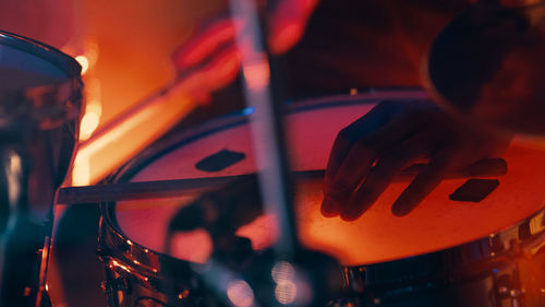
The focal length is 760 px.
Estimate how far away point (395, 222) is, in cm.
61.9
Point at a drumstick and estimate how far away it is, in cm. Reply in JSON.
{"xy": [218, 181], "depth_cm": 62.8}
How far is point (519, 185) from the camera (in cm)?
65.3
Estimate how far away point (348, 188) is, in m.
0.610
